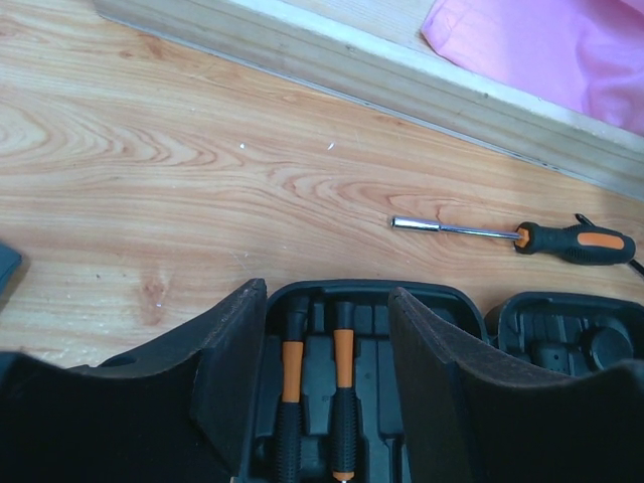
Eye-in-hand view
**How far does the surface at x=186, y=414 lie from the point of view of this shot in millimetres? Just the number.**
68

**Is the surface at x=74, y=354 at less than 100 millimeters from the camera? (Y/N)**
N

**how far the surface at x=1, y=272 from the surface at x=445, y=271
(Unit: millimetres) Just the number.**
268

**What is the depth value of the surface at x=445, y=271 in millimetres? Just the number.**
284

**For the log: distance between the surface at x=186, y=414 and the surface at x=419, y=79 in millimetres? Just the number.**
267

**How far from the camera would you say the surface at x=1, y=272 is in millimetres? Just the number.**
204

**Not the pixel distance, the real one: how far is the surface at x=276, y=437 from the surface at x=140, y=85 in millimetres? Just the number.**
241

**Taking the surface at x=276, y=437 as the closer one, how much farther is the surface at x=419, y=79 in millimetres? Just the number.**
72

